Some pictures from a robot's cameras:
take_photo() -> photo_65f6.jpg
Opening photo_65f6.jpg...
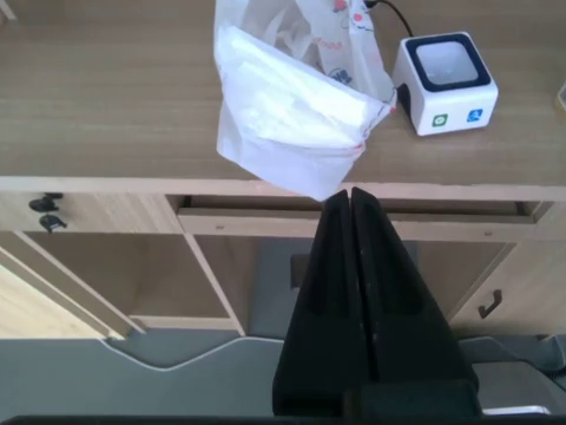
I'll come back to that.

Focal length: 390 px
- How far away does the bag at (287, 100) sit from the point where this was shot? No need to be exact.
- about 360 mm
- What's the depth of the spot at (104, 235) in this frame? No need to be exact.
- about 888 mm
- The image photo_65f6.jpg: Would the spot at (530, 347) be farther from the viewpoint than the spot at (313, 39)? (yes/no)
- yes
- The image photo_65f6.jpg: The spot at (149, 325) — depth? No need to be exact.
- about 1065 mm
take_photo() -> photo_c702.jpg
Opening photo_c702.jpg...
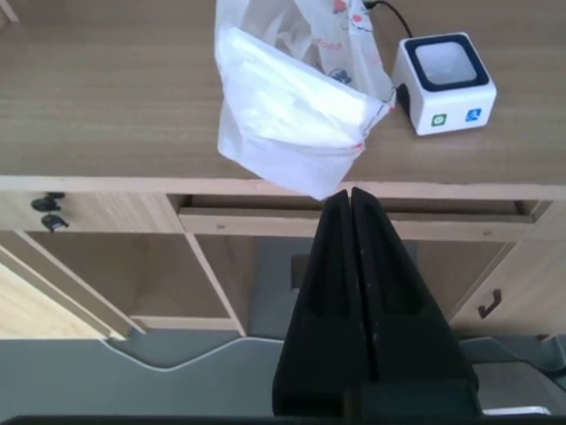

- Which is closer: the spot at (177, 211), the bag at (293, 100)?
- the bag at (293, 100)
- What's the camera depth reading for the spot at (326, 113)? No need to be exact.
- about 362 mm
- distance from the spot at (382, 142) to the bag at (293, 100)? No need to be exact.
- about 161 mm
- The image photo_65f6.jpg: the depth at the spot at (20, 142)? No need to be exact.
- about 508 mm
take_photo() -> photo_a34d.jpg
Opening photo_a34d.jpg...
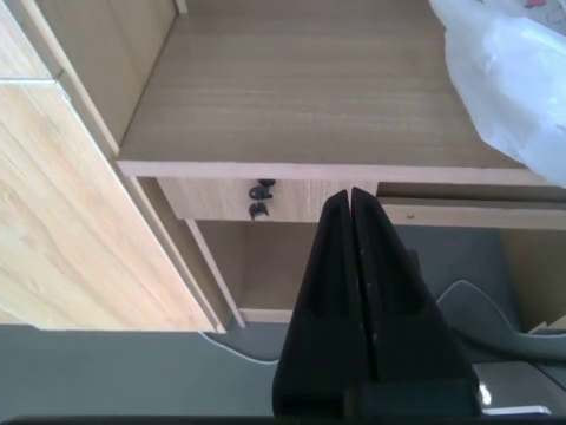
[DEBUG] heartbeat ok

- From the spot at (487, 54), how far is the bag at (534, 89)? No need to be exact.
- about 67 mm
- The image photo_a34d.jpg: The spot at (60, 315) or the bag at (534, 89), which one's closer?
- the bag at (534, 89)
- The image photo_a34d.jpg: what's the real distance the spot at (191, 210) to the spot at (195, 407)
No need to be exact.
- about 629 mm
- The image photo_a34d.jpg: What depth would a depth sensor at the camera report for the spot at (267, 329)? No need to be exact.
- about 1061 mm
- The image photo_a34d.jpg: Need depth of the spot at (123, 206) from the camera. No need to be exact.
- about 551 mm
